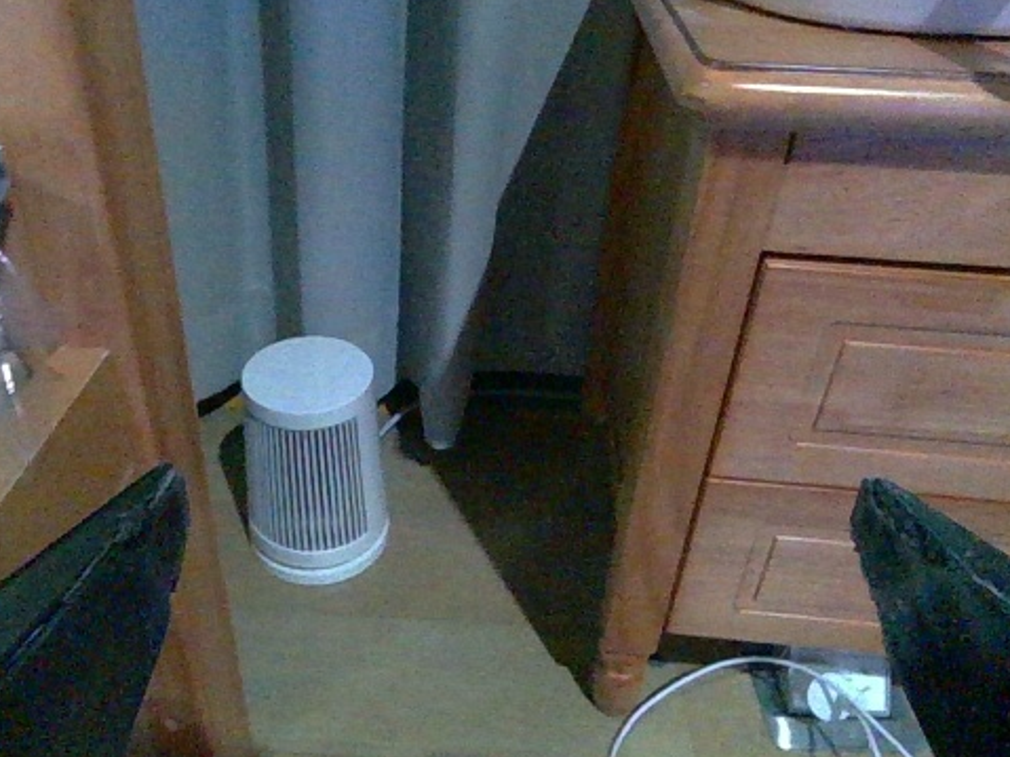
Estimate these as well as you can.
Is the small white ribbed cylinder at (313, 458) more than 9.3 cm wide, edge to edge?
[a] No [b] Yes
b
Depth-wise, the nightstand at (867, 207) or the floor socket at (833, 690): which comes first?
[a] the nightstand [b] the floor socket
a
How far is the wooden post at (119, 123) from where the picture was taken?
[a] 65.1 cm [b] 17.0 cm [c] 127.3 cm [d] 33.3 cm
d
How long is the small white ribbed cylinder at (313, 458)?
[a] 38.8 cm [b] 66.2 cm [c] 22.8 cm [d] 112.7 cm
c
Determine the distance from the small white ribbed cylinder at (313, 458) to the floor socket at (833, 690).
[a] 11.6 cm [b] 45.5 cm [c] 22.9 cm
b
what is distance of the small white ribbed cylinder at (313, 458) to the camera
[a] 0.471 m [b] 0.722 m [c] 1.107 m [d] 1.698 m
b
